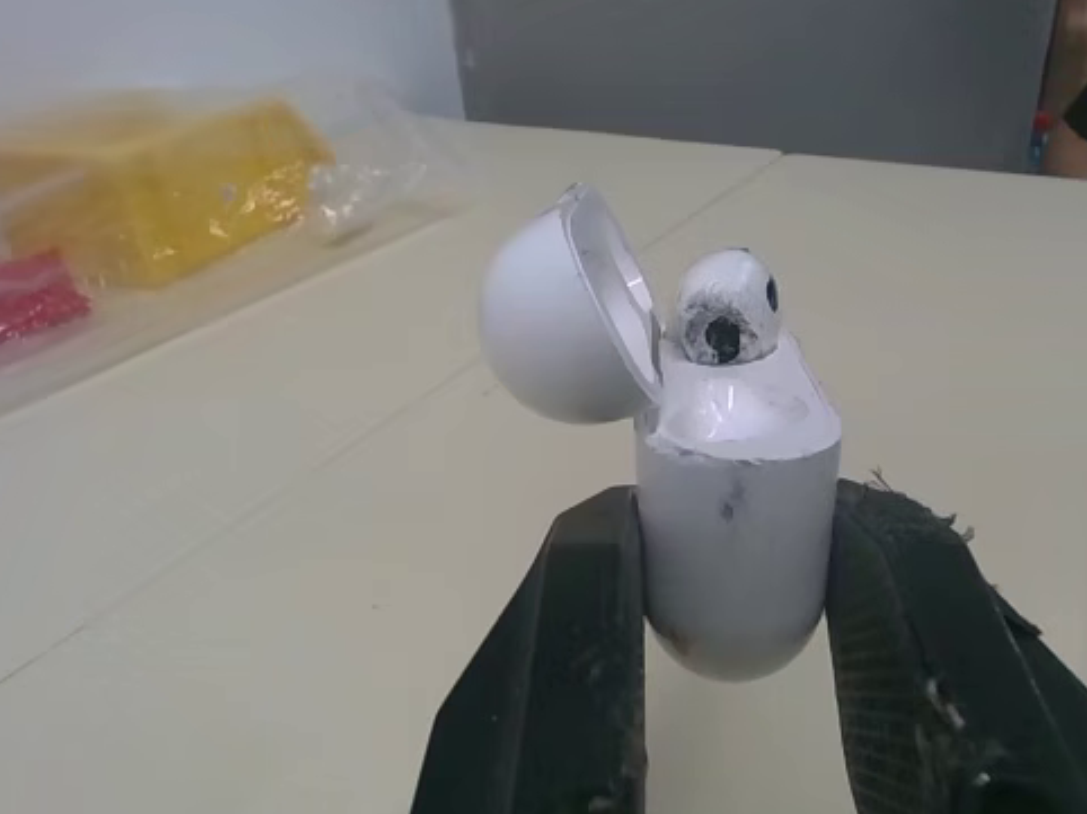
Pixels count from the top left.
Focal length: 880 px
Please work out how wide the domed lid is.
1.7 cm
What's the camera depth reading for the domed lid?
7.8 cm
